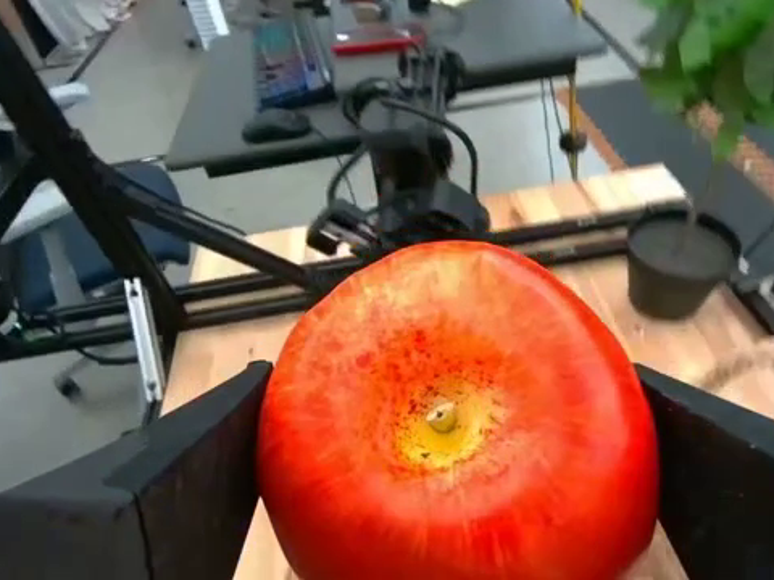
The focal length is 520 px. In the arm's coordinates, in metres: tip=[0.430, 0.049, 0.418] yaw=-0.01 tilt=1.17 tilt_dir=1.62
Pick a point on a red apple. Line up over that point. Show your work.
Red apple: at (453, 411)
Going straight down, the gripper lands at: (453, 381)
Error right in the image: about 0.000 m
Error up in the image: about -0.019 m
Image right, in the arm's axes = (cos(yaw), sin(yaw)) = (cos(-0.01), sin(-0.01)) = (1.000, -0.010)
Image up, in the arm's axes = (-sin(yaw), cos(yaw)) = (0.010, 1.000)
Move = error right * image right + error up * image up = 0.000 * (1.000, -0.010) + (-0.019) * (0.010, 1.000) = (0.000, -0.019) m
Target = tip + move = (0.430, 0.049) + (0.000, -0.019) = (0.430, 0.030) m
Distance to move = sqrt(0.000^2 + (-0.019)^2) = 0.019 m
Lined up already (within 0.02 m)? 0.019 < 0.02, so yes
